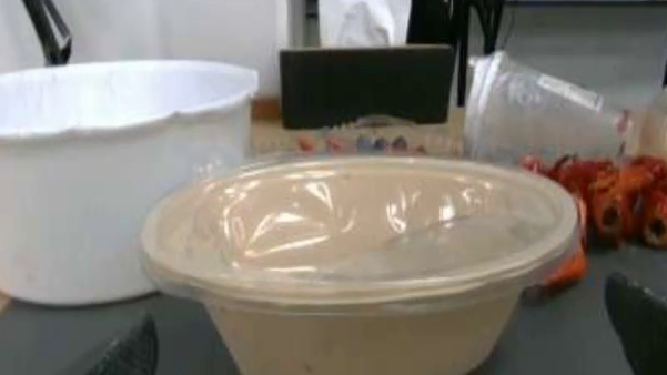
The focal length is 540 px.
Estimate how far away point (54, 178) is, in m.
0.296
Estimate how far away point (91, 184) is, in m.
0.303
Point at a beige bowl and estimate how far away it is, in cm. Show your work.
Pixel: (360, 318)
Endpoints: (157, 279), (537, 279)
Size in the image = 537 − 157 = 380 px
Actual size ≈ 15.4 cm
Depth = focal length × actual size ÷ size in the image = 540 × 15.4 ÷ 380 = 21.9 cm
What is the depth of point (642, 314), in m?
0.105
